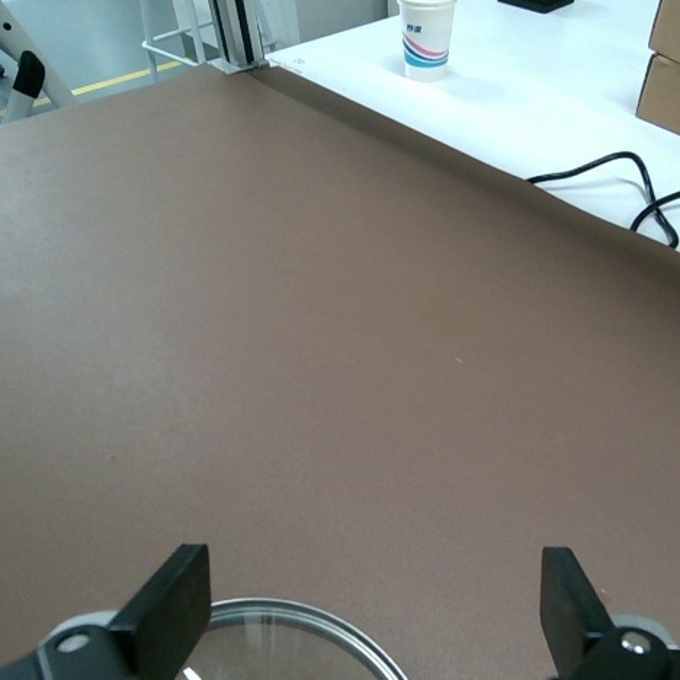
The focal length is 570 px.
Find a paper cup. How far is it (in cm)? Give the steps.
Position in the image: (429, 55)
Endpoints: (403, 35), (449, 35)
Span in the image = 449 − 403 = 46 px
Actual span ≈ 5.5 cm
Depth = focal length × actual span / span in the image = 570 × 5.5 / 46 = 68.2 cm
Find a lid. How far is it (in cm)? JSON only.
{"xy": [265, 642], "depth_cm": 24.8}
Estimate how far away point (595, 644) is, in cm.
10.9
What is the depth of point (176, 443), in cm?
31.8
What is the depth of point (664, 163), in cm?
56.6
